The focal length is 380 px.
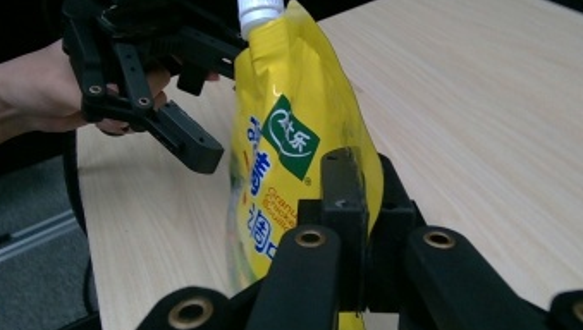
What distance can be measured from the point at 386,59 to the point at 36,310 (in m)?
1.08

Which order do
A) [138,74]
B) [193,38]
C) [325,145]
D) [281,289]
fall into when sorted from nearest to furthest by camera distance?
[281,289] < [325,145] < [138,74] < [193,38]

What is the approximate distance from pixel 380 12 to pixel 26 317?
1.12 m

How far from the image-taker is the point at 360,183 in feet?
0.28

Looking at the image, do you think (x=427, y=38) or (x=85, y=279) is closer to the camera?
(x=427, y=38)

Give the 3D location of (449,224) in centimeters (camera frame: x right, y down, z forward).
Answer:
(12.0, 4.5, 27.7)

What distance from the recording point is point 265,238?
12.8 cm

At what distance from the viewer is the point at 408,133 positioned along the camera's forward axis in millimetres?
345

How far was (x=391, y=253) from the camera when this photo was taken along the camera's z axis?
8.0cm

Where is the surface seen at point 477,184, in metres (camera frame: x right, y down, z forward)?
(0.151, 0.016, 0.296)

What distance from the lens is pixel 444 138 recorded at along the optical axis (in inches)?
13.17

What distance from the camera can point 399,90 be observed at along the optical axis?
388 millimetres

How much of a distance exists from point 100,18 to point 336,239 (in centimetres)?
21.2

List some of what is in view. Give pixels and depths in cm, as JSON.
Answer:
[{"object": "yellow spout pouch", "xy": [294, 157], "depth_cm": 11.1}]

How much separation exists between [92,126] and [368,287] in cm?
41.2

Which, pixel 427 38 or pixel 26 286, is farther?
pixel 26 286

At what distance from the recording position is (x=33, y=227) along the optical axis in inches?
46.72

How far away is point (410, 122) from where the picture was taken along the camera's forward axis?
35.4 centimetres
